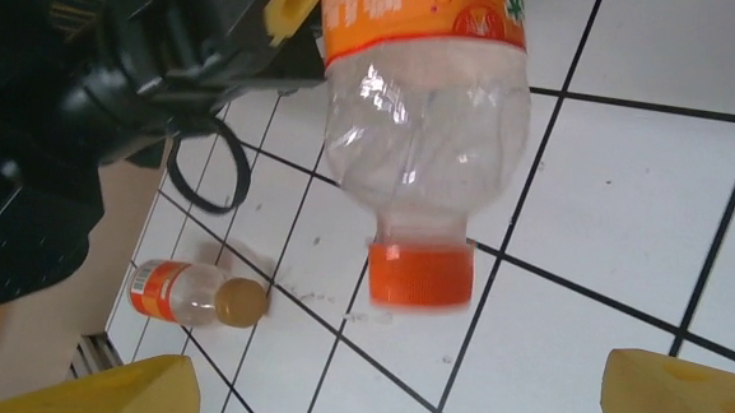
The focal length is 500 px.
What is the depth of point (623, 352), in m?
0.085
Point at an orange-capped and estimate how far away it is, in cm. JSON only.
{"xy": [412, 277], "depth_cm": 13.3}
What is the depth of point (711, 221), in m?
0.225
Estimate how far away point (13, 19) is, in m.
0.187
